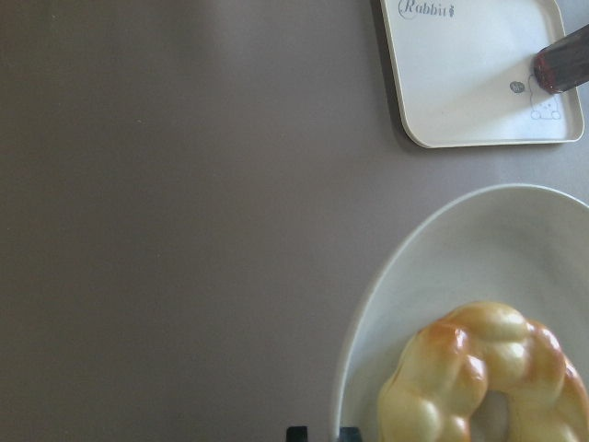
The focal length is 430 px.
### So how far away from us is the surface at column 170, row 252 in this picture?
359 mm

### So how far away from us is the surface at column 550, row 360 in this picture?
187 mm

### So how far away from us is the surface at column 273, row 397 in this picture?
376 mm

